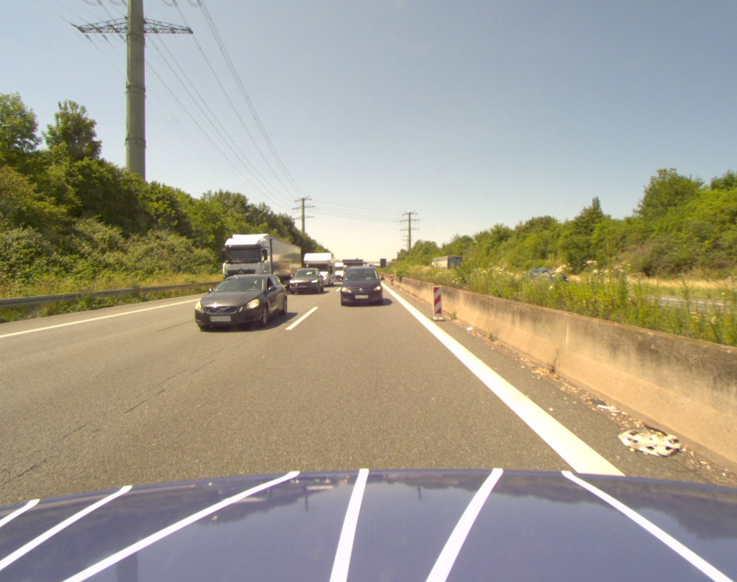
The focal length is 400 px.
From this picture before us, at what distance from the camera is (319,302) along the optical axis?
19.3m

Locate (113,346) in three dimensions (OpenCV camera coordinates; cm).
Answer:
(-592, 126, 916)

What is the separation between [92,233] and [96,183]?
20.7 ft

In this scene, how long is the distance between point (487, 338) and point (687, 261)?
3178cm

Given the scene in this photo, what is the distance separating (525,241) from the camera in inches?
2615

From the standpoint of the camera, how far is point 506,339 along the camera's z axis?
24.7ft

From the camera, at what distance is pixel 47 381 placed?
633 centimetres

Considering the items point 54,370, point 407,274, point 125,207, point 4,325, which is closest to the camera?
point 54,370

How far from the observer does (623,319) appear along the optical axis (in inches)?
212

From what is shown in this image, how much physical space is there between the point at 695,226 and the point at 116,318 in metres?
39.1

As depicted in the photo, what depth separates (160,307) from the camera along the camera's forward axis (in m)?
18.6

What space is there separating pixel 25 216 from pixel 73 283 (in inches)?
231

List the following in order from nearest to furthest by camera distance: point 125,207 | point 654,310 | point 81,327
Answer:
point 654,310
point 81,327
point 125,207

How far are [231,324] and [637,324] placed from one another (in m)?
8.48

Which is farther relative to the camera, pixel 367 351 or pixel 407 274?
pixel 407 274

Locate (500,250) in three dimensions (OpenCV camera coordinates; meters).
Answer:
(25.18, -7.95, 75.30)

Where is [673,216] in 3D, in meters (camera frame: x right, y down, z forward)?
(28.06, -6.89, 36.30)

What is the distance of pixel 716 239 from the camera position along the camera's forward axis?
30134 millimetres

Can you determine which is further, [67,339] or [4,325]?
[4,325]

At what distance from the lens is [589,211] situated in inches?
1993

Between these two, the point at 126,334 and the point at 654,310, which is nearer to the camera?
the point at 654,310

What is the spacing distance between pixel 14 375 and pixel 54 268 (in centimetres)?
1801

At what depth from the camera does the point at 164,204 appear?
42.8 metres
